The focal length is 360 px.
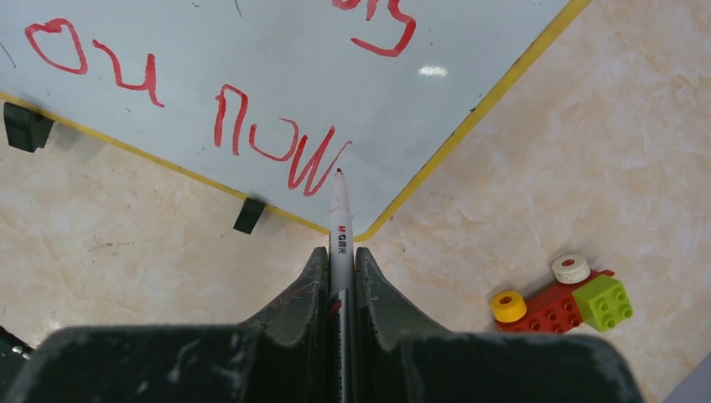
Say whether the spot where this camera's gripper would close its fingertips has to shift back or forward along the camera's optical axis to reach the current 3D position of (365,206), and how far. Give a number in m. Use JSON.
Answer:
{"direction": "forward", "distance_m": 0.078}

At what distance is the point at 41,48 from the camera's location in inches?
7.26

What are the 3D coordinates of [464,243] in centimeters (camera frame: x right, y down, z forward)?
(9.3, 3.3, 30.8)

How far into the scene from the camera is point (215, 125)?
20.0 cm

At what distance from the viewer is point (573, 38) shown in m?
0.298

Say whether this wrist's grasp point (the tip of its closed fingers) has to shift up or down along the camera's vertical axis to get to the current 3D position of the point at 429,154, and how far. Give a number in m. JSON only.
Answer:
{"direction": "up", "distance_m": 0.046}

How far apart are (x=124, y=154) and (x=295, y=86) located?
0.535ft

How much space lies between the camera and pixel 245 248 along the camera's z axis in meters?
0.279

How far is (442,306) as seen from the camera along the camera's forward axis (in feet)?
1.024

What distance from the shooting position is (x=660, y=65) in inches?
12.38

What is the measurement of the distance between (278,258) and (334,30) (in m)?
0.185

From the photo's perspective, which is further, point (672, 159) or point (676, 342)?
point (676, 342)

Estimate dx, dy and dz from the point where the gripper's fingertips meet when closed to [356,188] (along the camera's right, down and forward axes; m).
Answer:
(0.005, -0.030, 0.067)

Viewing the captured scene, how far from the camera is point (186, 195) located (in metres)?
0.267

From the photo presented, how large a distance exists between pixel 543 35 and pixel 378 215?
0.133 meters

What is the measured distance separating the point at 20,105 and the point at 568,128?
0.399 meters

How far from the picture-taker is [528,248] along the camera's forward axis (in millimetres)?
318

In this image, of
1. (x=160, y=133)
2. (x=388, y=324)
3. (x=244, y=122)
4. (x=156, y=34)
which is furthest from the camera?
(x=160, y=133)

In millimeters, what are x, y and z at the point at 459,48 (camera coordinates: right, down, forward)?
(40, -61, 140)

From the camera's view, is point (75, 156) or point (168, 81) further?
point (75, 156)

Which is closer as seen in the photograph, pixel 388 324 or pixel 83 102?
pixel 388 324

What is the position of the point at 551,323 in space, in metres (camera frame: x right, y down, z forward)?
(0.163, 0.099, 0.300)

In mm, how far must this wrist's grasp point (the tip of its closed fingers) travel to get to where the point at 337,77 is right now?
78

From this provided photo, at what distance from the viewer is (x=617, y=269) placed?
0.336 metres

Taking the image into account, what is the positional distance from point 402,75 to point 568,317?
0.263 meters

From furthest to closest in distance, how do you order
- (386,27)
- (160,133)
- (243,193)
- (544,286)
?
(544,286)
(243,193)
(160,133)
(386,27)

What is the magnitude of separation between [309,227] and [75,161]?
171mm
